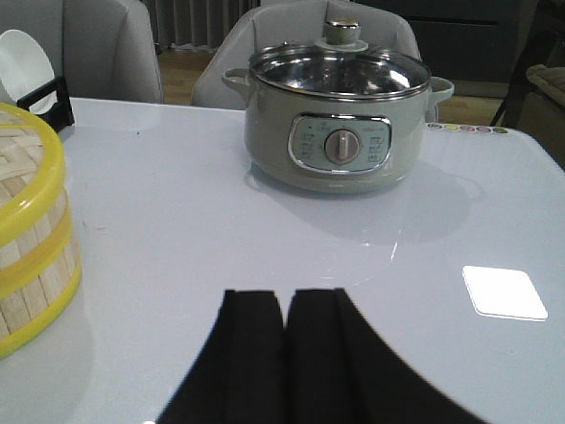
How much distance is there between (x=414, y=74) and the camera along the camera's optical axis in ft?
2.028

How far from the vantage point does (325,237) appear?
0.543 meters

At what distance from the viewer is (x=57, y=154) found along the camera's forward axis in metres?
0.394

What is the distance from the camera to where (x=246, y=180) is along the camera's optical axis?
644 millimetres

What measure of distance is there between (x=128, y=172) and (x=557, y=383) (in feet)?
1.779

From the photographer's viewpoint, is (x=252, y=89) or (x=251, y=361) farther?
(x=252, y=89)

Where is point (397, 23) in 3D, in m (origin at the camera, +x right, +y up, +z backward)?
(0.235, 0.385, -0.960)

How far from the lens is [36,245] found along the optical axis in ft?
1.252

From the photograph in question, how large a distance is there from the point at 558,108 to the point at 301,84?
44.94 inches

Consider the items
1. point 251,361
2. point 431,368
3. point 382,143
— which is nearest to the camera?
point 251,361

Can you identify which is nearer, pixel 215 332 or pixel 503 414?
pixel 215 332

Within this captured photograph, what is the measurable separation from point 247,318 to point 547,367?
0.395 m

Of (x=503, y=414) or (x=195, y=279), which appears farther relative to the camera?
(x=195, y=279)

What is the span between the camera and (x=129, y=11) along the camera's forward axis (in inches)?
36.78

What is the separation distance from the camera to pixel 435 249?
1.747 ft

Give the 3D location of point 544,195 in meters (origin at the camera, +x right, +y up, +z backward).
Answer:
(0.358, 0.023, -0.652)

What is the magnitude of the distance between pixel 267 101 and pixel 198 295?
0.826 ft

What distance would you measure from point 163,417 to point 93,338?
374 millimetres

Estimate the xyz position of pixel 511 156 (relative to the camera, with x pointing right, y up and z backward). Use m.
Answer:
(0.361, 0.087, -0.749)

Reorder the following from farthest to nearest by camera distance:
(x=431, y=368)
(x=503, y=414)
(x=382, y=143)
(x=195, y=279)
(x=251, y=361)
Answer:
(x=382, y=143) > (x=195, y=279) > (x=431, y=368) > (x=503, y=414) > (x=251, y=361)

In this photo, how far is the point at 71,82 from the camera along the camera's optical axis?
39.42 inches

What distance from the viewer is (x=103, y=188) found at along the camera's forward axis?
0.611 metres

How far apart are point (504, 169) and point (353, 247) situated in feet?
1.083
